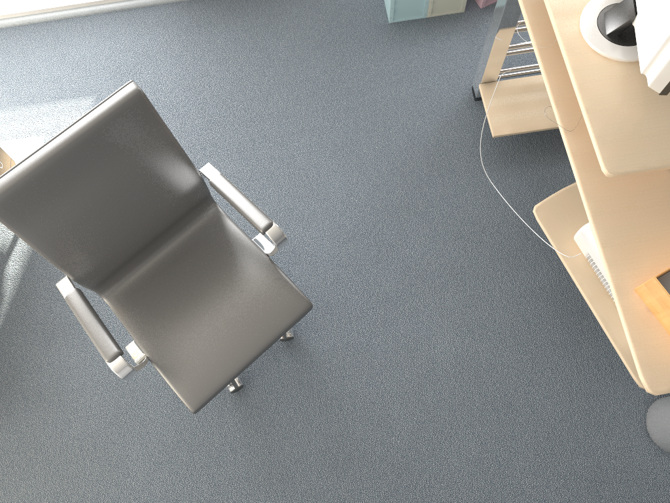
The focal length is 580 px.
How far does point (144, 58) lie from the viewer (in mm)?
2808

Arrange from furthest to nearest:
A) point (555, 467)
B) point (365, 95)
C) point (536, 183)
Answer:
point (365, 95) → point (536, 183) → point (555, 467)

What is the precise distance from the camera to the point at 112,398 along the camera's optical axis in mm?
2268

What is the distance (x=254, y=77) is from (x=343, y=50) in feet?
1.46

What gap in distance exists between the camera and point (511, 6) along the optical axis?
6.87ft

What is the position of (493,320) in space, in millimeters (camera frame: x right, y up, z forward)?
(630, -274, 2306)

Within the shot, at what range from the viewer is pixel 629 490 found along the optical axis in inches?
81.8

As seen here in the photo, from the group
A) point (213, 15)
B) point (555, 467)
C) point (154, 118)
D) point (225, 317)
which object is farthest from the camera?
point (213, 15)

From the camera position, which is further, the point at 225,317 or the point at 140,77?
the point at 140,77

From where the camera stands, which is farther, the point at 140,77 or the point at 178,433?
the point at 140,77

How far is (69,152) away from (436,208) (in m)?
1.50

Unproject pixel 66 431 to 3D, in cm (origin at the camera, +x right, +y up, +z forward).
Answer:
(-103, -69, 223)

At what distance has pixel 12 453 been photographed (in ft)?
7.26

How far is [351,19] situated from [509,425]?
1.98 meters

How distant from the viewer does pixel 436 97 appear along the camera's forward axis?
2663 mm

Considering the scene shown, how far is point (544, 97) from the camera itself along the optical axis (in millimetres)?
2481

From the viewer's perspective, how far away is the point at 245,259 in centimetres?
187

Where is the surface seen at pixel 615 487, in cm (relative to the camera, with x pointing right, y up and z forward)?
(101, -85, 208)

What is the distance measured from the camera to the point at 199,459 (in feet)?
7.15

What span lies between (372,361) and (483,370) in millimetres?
427

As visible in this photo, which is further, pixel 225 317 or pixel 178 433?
pixel 178 433

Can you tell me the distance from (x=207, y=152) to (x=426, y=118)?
1.00 m

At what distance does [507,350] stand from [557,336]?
208mm
